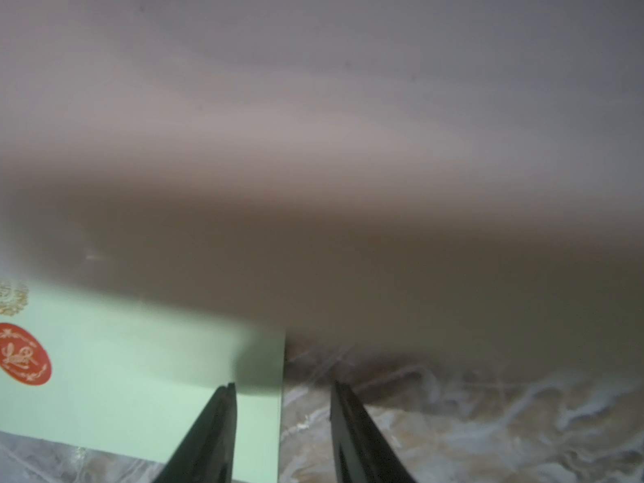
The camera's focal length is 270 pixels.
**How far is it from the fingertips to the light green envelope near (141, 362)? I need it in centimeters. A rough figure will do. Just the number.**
6

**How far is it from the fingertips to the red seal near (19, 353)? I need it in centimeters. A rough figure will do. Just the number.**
12

